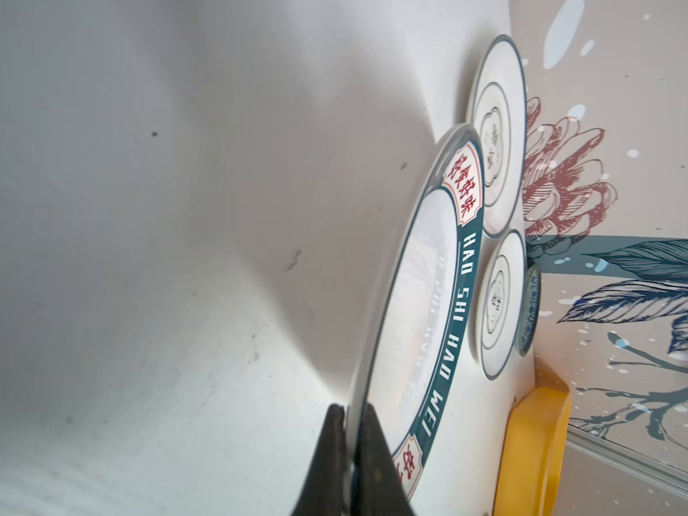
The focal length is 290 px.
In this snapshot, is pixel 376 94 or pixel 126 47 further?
pixel 376 94

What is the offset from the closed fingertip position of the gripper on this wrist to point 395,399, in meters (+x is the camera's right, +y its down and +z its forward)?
(0.029, 0.028, 0.074)

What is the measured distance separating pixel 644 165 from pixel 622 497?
0.789 metres

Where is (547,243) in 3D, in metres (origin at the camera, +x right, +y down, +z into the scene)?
(0.350, -0.024, 0.494)

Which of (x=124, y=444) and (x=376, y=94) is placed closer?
(x=124, y=444)

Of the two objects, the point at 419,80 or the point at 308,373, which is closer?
the point at 308,373

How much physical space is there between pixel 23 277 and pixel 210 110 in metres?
0.071

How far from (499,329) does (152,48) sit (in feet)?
1.479

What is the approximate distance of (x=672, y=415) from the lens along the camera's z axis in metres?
0.590

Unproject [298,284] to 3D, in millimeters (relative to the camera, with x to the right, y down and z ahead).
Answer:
(-22, 12, 142)

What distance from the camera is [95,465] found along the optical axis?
9.4 centimetres

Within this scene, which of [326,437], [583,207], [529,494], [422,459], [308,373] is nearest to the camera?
[326,437]

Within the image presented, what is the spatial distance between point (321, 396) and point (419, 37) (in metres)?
0.225

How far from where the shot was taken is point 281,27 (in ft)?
0.392

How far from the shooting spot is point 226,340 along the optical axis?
120 millimetres

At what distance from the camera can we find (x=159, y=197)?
0.318 ft

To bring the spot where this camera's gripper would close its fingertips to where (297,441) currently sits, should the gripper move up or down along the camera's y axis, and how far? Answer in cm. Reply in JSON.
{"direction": "down", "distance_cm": 4.2}

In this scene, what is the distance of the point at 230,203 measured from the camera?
0.113 m

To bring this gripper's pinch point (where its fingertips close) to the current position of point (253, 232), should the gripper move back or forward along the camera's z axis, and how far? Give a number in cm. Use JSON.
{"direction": "forward", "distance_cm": 2.6}

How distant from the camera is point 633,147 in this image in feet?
1.142

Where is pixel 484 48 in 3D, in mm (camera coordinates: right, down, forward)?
(137, -192, 277)

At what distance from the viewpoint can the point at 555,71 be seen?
0.339m

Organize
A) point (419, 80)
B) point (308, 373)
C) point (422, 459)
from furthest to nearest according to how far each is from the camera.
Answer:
point (419, 80)
point (422, 459)
point (308, 373)

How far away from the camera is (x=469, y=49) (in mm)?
253

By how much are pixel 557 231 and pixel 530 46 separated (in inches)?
10.59

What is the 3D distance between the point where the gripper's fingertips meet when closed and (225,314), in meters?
0.060
